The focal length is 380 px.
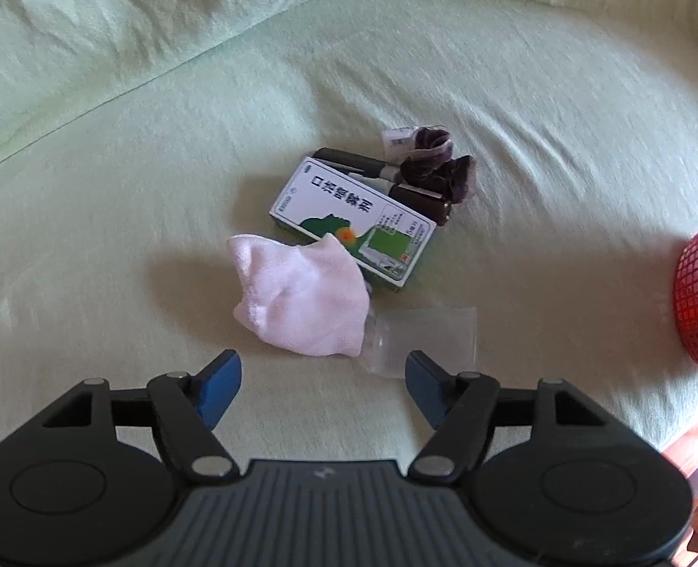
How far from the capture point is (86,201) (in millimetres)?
297

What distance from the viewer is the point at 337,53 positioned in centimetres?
35.1

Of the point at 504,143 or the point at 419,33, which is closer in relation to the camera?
the point at 504,143

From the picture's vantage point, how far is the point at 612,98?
12.67 inches

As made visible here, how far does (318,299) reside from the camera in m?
0.248

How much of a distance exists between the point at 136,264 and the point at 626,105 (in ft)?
1.779

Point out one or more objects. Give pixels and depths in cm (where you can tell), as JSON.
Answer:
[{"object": "dark purple scrunchie", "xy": [436, 166], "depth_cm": 26.3}, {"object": "pale pink sock", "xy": [301, 299], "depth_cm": 24.3}, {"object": "green-and-white box", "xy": [352, 222], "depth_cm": 27.2}, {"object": "clear plastic bag", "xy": [428, 332]}]

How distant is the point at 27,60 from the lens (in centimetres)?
24.0

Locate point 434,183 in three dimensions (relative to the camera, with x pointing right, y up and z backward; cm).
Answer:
(6.6, 7.6, -28.1)

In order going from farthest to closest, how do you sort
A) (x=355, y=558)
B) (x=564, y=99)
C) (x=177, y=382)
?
(x=564, y=99), (x=177, y=382), (x=355, y=558)

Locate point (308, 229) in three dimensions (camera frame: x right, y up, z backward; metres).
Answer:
(-0.029, 0.039, -0.272)

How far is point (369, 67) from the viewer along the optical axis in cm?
34.1

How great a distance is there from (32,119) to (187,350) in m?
0.367

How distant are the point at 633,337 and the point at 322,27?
0.451m

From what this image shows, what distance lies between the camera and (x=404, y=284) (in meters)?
0.285

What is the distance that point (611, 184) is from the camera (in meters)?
0.292

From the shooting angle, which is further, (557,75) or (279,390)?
(557,75)

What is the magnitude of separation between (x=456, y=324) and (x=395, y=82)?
233 millimetres
